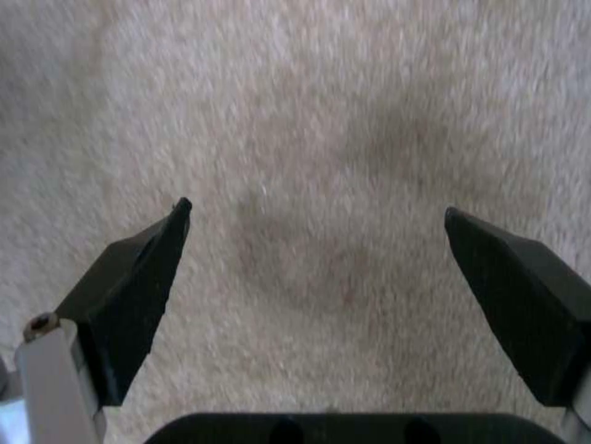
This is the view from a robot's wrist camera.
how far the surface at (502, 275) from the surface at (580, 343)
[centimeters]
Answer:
2.4 cm
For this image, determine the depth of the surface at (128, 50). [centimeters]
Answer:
17.2 cm
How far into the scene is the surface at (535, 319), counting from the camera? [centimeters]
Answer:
7.9 cm
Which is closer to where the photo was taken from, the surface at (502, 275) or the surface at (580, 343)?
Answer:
The surface at (580, 343)
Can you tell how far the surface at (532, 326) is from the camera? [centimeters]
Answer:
7.9 cm
